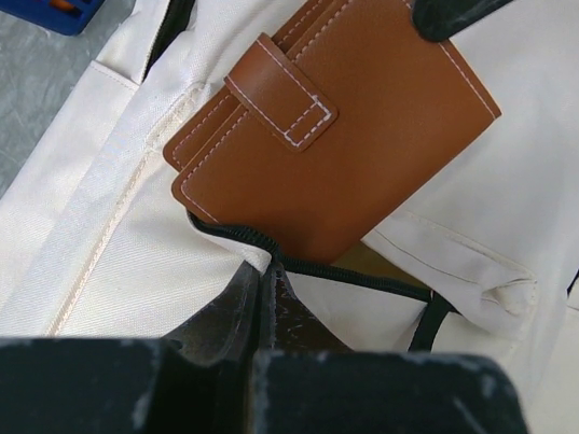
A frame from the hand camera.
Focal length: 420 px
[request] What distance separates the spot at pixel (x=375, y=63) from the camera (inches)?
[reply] I'd estimate 5.5 inches.
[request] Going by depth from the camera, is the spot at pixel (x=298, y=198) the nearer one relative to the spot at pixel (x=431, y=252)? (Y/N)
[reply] Y
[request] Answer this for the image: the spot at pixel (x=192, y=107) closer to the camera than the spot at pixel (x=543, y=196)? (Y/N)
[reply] Y
